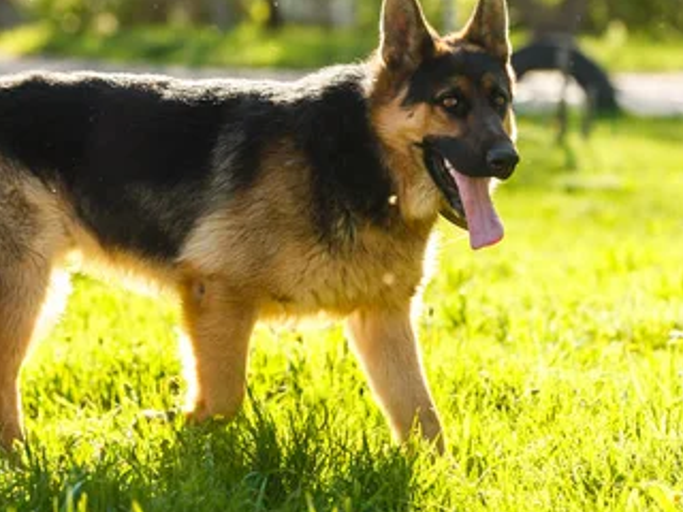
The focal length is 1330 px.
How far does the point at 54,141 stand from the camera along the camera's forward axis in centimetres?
503

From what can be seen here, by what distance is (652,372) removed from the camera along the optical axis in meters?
5.47

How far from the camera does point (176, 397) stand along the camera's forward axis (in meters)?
5.54

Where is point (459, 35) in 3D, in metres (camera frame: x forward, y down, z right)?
(5.05, -0.85, 0.45)

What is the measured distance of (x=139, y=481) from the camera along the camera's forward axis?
416 cm

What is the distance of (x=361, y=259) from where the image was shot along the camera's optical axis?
4.80 meters

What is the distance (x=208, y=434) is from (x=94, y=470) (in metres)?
0.50

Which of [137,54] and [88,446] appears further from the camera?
[137,54]

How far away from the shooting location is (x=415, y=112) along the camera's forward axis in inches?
186

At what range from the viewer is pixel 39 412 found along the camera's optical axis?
17.6ft

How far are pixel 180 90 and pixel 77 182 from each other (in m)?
0.52

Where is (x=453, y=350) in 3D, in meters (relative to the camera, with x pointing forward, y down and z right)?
(5.93, 0.42, 0.50)

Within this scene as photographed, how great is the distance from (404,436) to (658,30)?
93.0 ft

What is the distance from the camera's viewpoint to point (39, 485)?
4056mm

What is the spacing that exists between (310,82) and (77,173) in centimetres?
94

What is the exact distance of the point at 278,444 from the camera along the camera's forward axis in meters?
4.48

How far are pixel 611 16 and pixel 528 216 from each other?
22.3 metres

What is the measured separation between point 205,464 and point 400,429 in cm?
86

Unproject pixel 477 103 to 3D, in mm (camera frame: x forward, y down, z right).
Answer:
(4689, -542, 481)

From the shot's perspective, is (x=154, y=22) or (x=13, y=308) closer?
(x=13, y=308)

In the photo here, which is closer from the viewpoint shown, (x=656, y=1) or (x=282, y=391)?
(x=282, y=391)

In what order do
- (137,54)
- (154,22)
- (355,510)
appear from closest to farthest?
1. (355,510)
2. (137,54)
3. (154,22)

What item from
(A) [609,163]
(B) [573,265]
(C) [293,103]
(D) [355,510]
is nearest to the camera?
(D) [355,510]
